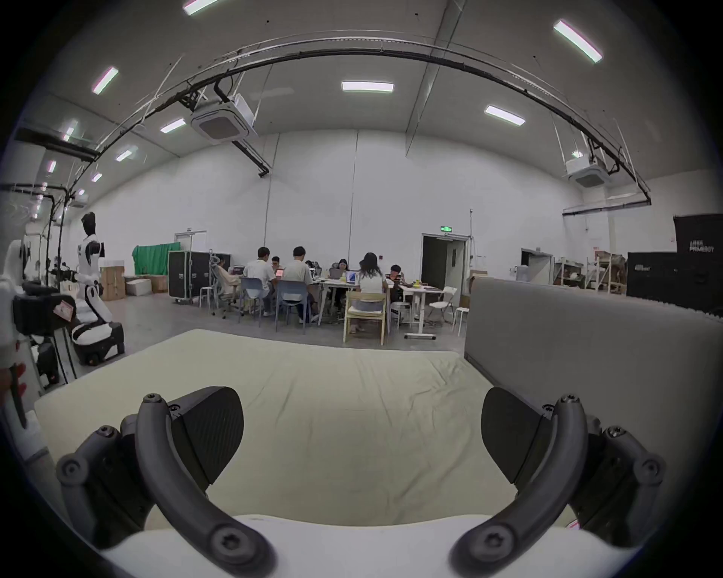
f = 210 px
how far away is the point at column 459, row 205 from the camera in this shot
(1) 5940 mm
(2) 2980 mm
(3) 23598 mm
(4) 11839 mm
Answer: 1
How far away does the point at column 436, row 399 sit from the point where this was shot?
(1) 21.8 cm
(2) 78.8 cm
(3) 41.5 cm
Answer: 2
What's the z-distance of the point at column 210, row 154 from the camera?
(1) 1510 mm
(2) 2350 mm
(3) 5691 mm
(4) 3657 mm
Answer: 3
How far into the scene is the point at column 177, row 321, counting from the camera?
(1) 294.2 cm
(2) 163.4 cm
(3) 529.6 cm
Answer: 1
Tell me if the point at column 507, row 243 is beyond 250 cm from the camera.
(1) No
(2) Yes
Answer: 2
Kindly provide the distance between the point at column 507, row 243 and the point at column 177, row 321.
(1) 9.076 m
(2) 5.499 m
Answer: 1
